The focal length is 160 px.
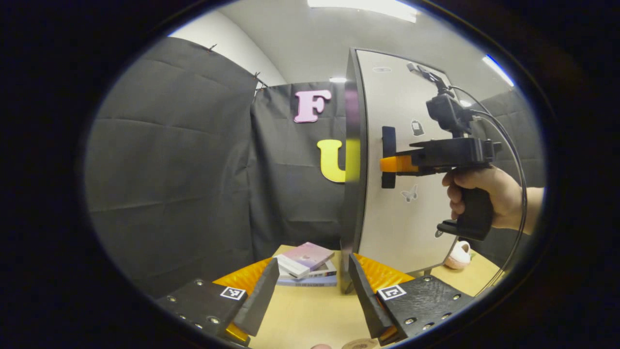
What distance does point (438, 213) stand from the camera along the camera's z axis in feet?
1.03

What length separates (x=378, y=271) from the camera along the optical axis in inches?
3.88

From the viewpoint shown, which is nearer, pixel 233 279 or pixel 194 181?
pixel 233 279

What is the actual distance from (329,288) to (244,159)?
995 mm

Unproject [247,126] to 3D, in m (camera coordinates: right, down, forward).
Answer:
(-0.462, -0.429, 1.053)

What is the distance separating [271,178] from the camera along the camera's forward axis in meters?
1.00

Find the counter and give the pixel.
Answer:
[310,310]

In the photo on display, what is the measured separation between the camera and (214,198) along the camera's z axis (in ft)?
2.55

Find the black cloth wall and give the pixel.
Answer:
[169, 169]

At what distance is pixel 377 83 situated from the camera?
0.32 meters

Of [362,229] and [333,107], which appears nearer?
[362,229]

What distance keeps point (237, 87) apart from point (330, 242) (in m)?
1.44

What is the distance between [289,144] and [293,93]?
21.16 inches

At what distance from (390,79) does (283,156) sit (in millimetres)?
838

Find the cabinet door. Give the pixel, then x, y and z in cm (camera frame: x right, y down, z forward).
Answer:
(401,194), at (23.0, 4.9, 33.4)

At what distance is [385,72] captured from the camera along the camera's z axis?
1.027 ft

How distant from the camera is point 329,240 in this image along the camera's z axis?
955 millimetres

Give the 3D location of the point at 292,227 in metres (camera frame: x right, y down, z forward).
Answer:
(-0.111, 0.387, 0.987)

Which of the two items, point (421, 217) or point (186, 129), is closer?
point (421, 217)

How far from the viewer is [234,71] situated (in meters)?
0.83
